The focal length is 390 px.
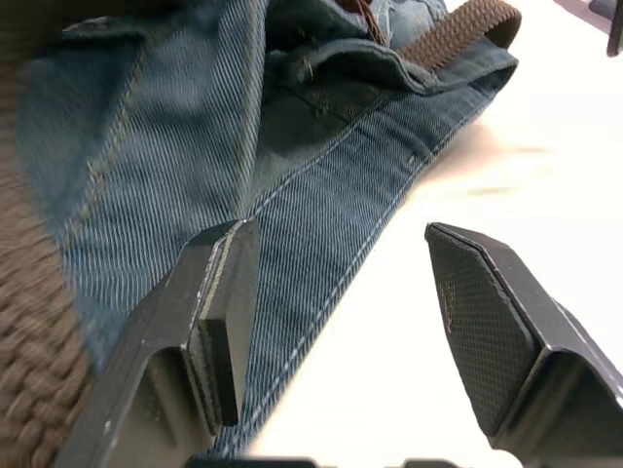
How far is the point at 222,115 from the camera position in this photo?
0.131 metres

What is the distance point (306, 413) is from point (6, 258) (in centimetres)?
9.4

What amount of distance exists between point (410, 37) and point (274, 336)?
217mm

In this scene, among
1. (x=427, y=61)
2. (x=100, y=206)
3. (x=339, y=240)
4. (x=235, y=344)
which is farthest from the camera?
(x=427, y=61)

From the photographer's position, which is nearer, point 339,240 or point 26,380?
point 26,380

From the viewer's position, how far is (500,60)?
0.242 metres

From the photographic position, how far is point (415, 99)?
0.214m

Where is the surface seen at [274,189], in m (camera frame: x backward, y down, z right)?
(-0.149, -0.017, -0.015)

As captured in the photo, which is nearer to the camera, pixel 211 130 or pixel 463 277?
pixel 463 277

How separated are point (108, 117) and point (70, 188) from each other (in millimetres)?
32

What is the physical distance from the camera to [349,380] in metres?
0.132

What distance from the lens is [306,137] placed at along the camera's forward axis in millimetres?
180

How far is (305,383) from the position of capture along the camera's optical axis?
127mm

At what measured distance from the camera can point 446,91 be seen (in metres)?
0.226

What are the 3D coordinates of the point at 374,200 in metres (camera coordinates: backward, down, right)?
(-0.176, -0.016, 0.029)

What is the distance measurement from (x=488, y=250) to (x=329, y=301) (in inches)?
2.82

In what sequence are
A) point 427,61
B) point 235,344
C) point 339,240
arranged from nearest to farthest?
point 235,344 < point 339,240 < point 427,61

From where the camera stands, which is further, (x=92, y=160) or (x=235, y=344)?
(x=92, y=160)

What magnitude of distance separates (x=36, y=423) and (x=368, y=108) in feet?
0.606

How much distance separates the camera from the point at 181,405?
0.195ft

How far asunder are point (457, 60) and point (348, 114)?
0.091 metres

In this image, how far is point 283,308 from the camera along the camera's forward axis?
12.8cm

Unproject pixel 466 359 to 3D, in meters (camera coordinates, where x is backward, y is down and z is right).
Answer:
(-0.077, 0.025, 0.031)
